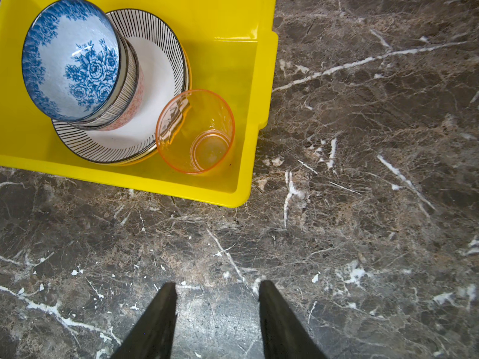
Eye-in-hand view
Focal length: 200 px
[request] how much further forward from the jaw tips to the blue bowl at 75,55
[reply] 9 inches
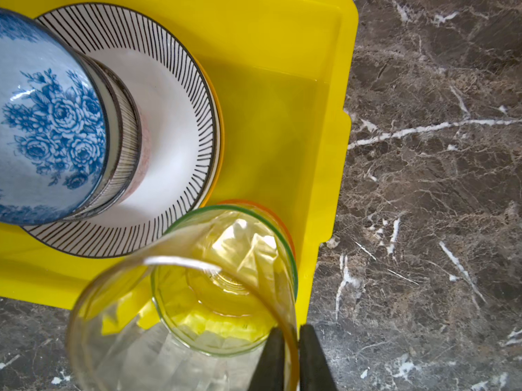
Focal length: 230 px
[request] how much further forward from the jaw tips to the blue bowl at 34,148
[reply] 5 inches
